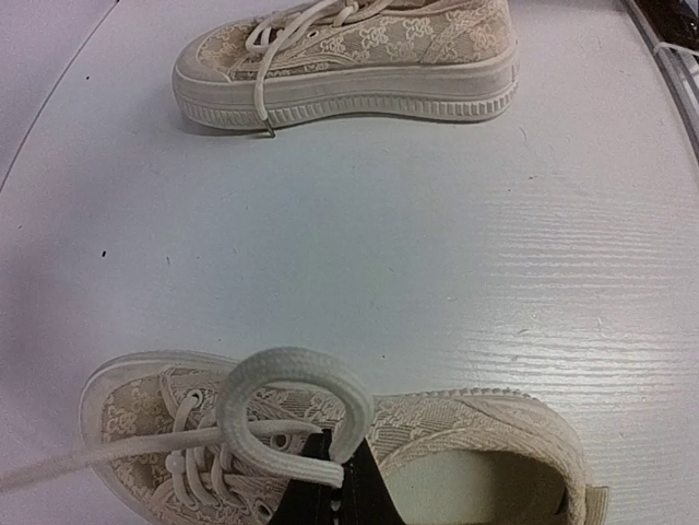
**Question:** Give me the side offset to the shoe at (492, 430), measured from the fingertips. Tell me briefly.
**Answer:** Close to 0.046 m to the right.

